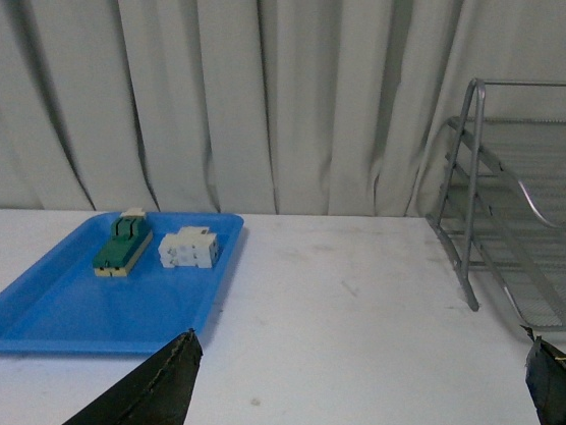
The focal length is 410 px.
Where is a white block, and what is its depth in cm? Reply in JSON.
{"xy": [188, 249], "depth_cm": 58.1}
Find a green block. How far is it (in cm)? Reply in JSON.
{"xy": [121, 242], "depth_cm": 59.8}
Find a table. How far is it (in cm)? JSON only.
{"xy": [332, 307], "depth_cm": 53.1}
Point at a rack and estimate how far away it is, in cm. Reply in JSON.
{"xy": [467, 205], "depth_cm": 53.8}
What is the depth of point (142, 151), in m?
0.692
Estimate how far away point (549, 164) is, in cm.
67.2
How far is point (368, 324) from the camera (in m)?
0.504
